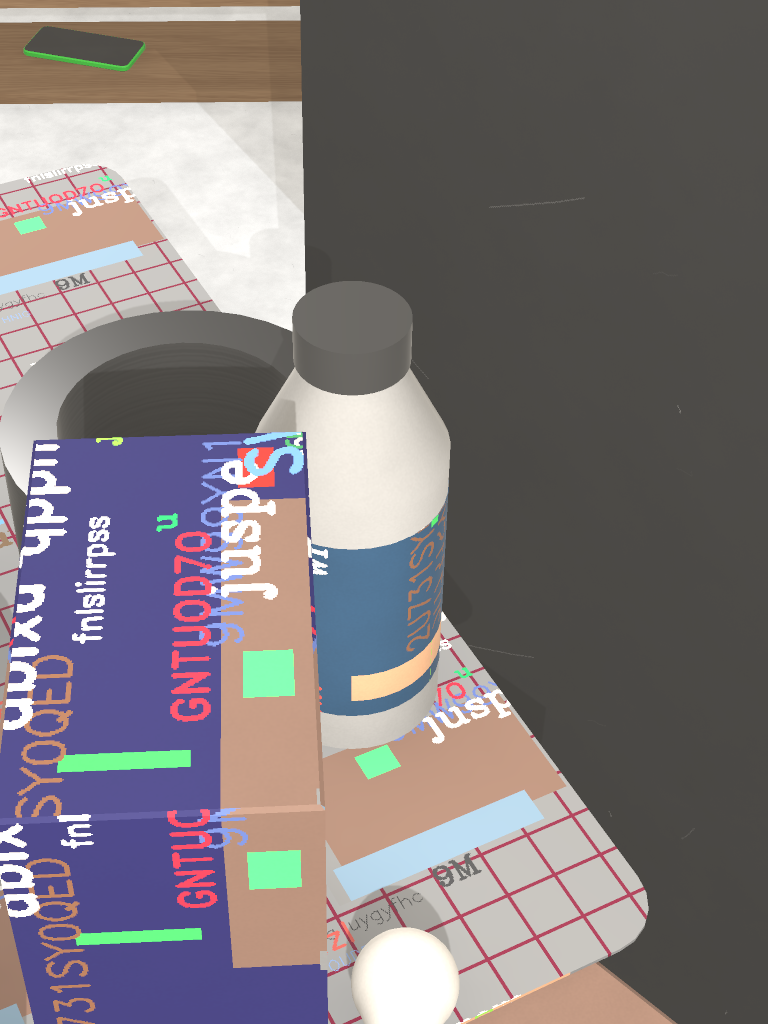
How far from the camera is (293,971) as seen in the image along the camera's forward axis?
1.107ft

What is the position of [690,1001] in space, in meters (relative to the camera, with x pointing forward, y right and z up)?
(1.110, 0.193, -0.308)

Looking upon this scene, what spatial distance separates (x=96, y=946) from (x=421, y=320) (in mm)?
660

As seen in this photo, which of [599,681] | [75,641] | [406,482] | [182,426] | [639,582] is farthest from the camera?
[599,681]

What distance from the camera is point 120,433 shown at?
589 millimetres

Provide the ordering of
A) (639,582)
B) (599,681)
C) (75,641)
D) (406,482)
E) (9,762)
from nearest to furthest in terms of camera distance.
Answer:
(9,762) → (75,641) → (406,482) → (639,582) → (599,681)

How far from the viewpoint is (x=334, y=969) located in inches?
18.15

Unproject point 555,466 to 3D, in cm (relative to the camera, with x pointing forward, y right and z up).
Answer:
(93.7, 9.1, 2.4)

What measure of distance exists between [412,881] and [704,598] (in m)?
0.46

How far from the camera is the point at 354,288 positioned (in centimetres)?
44.7

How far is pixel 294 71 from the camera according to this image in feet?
7.95

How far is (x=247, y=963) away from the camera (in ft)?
1.10

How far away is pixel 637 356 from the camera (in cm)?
84.9

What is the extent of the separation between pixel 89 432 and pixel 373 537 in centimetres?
15.6

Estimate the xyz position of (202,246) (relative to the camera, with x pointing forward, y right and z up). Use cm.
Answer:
(214.8, -22.1, 32.4)

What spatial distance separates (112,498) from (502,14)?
50.7 cm

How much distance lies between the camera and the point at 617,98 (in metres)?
0.78

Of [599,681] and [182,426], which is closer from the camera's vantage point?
[182,426]

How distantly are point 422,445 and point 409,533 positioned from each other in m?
0.02

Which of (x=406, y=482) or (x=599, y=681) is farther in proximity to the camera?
(x=599, y=681)

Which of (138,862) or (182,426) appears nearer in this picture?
(138,862)

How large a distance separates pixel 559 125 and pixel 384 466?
40.7 cm

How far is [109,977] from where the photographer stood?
335mm
